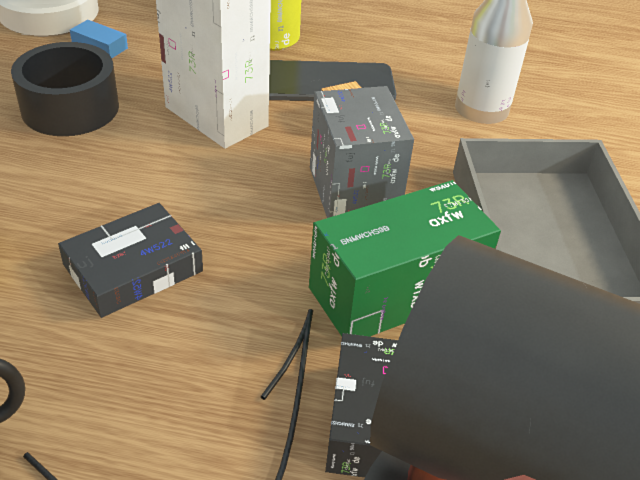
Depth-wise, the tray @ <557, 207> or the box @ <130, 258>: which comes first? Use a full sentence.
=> In the comparison between the tray @ <557, 207> and the box @ <130, 258>, the closer to the camera is the box.
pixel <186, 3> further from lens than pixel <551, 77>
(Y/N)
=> N
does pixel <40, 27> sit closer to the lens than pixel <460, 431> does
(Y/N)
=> N
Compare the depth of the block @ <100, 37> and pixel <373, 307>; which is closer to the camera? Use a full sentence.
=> Between the block @ <100, 37> and pixel <373, 307>, the one closer to the camera is pixel <373, 307>.
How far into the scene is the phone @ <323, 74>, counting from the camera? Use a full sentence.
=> By my estimate, the phone @ <323, 74> is 86cm from the camera.
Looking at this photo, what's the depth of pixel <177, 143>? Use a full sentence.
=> Along the camera's viewing axis, pixel <177, 143> is 77cm out.
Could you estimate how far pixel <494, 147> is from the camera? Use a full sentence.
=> The depth of pixel <494, 147> is 74cm.
